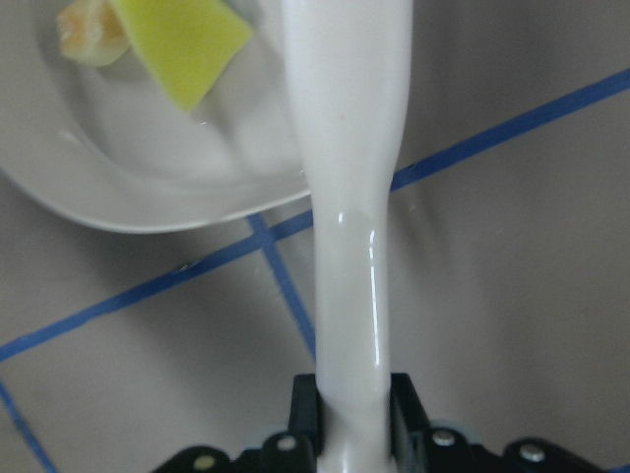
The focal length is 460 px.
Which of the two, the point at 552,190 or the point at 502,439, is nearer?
the point at 552,190

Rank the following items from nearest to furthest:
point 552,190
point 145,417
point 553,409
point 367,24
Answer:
1. point 367,24
2. point 552,190
3. point 553,409
4. point 145,417

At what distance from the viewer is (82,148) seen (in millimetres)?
281

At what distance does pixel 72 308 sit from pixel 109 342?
3.4 cm

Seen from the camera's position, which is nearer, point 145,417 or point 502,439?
point 502,439

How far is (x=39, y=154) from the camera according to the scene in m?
0.255

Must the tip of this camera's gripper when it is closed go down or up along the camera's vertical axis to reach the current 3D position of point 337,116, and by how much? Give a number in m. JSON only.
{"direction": "up", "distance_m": 0.094}

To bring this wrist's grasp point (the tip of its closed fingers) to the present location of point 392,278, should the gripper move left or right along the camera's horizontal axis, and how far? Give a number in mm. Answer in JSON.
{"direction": "right", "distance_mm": 35}

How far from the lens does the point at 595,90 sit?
240mm

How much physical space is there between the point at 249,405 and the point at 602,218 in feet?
0.827

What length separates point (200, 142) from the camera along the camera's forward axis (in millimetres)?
268

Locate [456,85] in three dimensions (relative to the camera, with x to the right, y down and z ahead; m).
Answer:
(0.076, -0.083, 0.248)

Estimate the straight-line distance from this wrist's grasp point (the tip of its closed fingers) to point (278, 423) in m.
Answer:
0.179

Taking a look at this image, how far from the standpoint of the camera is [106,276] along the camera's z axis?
1.000 ft

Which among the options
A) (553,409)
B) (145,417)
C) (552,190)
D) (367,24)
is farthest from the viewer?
(145,417)

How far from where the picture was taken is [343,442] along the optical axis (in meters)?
0.136

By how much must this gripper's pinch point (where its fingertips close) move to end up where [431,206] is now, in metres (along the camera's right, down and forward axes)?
(0.055, -0.076, 0.107)

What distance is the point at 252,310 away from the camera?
29.9 cm

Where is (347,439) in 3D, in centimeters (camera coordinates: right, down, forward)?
(0.9, 6.0, 13.6)

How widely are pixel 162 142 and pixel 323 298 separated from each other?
176 mm

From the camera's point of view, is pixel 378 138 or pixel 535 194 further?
pixel 535 194

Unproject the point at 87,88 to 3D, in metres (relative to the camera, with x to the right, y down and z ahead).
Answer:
(-0.136, -0.089, 0.270)

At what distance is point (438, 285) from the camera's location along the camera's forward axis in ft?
0.916

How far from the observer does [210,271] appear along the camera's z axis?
29.5 centimetres

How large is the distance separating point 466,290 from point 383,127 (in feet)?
0.555

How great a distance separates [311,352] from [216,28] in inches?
7.87

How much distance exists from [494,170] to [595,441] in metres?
0.192
